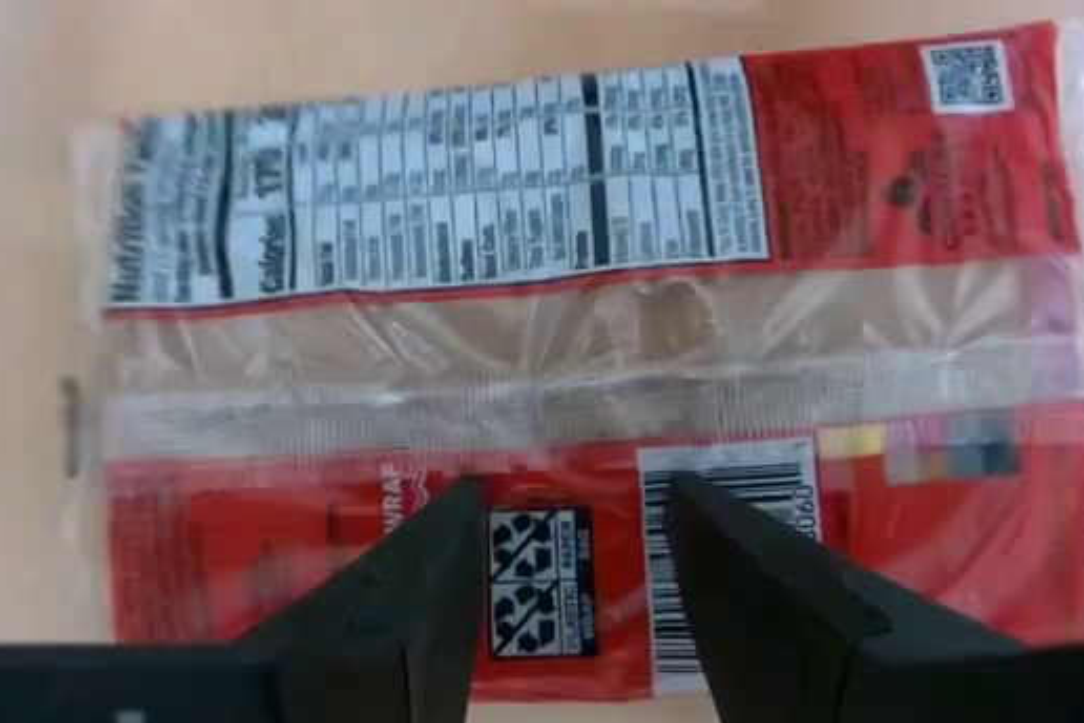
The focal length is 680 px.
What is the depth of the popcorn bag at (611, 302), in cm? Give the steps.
Physical span ≈ 10.2 cm
Opposite edges: (587, 74), (653, 694)
Span in the image = √((653 − 587)² + (694 − 74)²) = 624 px
Distance from the camera = focal length × physical span / span in the image = 680 × 10.2 / 624 = 11.1 cm
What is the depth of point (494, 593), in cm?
10.8
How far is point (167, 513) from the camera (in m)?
0.112
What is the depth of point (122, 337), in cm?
11.5
